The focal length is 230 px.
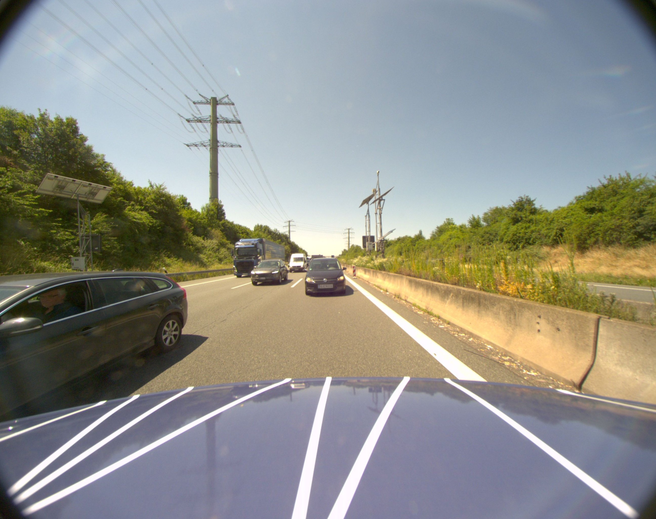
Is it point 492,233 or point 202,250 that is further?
point 492,233

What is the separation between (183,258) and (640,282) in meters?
40.8

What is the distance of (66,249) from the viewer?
15.6m

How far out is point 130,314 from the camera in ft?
10.9

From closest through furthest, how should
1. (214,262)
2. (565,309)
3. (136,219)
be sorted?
1. (565,309)
2. (136,219)
3. (214,262)

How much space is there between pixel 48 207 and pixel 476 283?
28.4 meters

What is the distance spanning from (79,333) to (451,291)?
6.61 metres

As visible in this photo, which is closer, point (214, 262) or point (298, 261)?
point (298, 261)

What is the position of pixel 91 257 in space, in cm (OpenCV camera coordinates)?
(-1443, -28, 1398)

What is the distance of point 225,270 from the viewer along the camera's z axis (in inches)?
1175

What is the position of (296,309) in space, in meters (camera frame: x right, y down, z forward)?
(-1.11, 1.59, 7.82)

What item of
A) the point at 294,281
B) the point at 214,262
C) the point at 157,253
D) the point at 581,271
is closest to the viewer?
the point at 294,281

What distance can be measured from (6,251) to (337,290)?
1899 cm

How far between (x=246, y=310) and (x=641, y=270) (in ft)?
96.7

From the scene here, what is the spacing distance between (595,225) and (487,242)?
14883 mm

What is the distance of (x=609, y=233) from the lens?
896 inches

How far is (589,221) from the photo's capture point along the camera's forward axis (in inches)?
931

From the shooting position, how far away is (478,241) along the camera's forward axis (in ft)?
133

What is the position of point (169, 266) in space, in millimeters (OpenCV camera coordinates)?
(-16562, 441, 23890)

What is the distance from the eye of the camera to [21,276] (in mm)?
12209

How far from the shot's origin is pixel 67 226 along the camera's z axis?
1696 centimetres

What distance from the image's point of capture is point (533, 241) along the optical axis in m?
30.6

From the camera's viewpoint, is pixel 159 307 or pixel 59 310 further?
pixel 159 307
